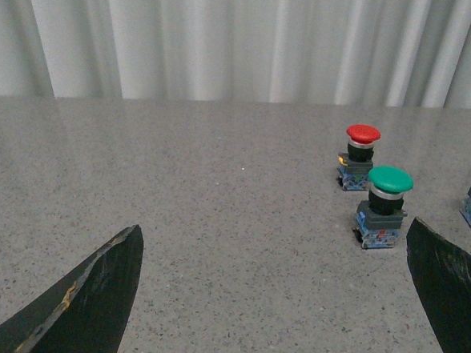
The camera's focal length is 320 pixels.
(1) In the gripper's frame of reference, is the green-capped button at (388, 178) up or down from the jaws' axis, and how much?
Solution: Down 8.2 centimeters
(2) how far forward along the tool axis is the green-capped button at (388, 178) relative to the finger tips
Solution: 15.6 centimeters
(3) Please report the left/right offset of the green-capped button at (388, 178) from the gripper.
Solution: Right 12.0 centimeters
